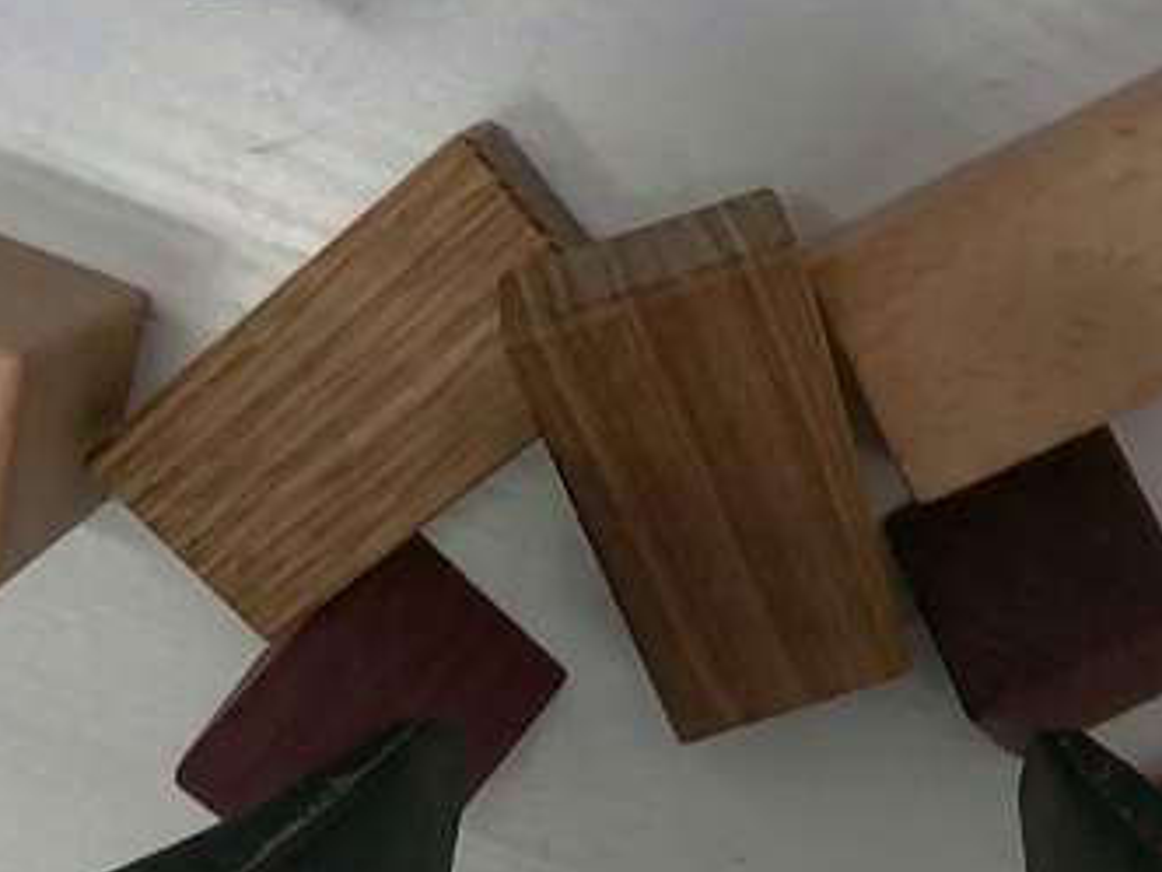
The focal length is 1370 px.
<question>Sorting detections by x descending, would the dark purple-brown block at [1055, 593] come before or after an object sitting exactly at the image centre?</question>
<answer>before</answer>
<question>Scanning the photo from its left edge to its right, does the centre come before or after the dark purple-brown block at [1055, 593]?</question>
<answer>before</answer>
